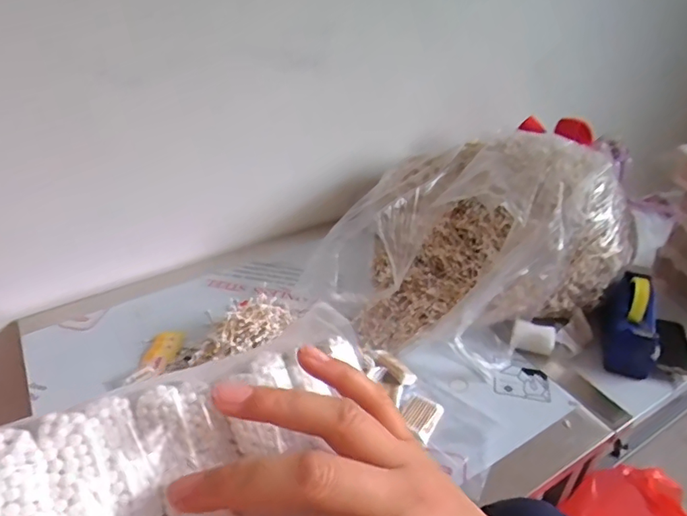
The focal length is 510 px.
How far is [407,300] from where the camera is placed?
3.480ft

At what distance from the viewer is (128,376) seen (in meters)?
0.880

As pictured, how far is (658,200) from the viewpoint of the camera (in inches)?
55.21

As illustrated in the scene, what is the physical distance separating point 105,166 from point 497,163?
0.866 metres

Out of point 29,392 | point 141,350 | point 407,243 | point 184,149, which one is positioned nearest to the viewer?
point 29,392

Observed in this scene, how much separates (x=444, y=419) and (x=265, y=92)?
0.844 metres

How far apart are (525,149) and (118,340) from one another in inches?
37.28

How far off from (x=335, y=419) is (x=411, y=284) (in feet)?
2.932

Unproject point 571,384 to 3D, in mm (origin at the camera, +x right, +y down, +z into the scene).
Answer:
(419, 232, 939)

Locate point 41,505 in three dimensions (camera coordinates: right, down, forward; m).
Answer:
(-0.104, 0.085, 0.175)

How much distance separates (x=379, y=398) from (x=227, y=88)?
1121 mm

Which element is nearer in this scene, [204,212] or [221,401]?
[221,401]

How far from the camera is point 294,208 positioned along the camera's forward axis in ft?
4.160

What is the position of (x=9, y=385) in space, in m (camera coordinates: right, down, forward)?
(-0.584, 0.223, 0.893)

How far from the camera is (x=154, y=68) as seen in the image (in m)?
1.146

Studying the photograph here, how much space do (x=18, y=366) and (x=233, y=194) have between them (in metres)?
0.574

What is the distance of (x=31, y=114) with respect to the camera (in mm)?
1066

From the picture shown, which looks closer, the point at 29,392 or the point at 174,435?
the point at 174,435

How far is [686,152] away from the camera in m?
1.219

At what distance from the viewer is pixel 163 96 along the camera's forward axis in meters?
1.167

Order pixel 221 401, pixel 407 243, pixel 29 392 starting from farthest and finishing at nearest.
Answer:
pixel 407 243
pixel 29 392
pixel 221 401

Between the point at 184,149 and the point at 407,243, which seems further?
the point at 184,149

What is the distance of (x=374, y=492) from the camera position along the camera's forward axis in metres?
0.188
